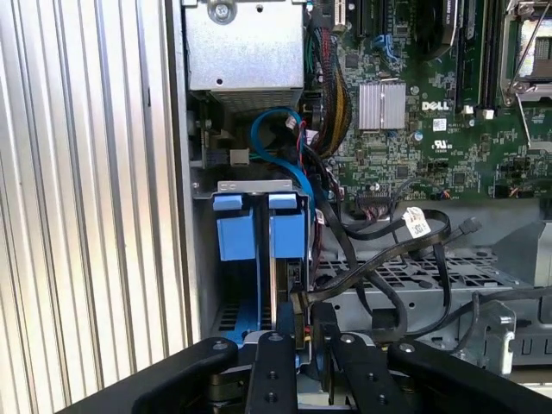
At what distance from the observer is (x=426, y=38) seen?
279mm

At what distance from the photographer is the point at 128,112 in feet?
1.14

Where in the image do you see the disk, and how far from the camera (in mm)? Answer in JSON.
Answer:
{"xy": [288, 235], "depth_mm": 206}

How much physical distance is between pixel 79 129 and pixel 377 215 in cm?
31.6

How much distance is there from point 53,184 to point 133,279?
5.14 inches

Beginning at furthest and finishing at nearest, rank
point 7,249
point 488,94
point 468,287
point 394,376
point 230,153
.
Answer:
point 7,249 > point 488,94 > point 468,287 > point 230,153 > point 394,376

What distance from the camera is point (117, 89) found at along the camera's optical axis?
34.4 centimetres

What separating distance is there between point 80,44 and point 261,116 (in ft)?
0.74

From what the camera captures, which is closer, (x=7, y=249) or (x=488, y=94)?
(x=488, y=94)

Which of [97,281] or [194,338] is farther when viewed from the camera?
[97,281]

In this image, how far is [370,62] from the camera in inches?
12.57

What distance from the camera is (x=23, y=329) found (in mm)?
382

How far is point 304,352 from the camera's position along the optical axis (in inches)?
8.71

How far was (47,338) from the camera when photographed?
38.3 centimetres

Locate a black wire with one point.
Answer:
[345, 280]

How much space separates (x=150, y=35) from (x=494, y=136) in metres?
0.36

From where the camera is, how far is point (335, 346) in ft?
0.36

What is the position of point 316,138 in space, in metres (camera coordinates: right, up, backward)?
(0.032, 0.059, -0.275)

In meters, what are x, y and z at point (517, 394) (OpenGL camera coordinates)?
(0.056, -0.043, -0.079)
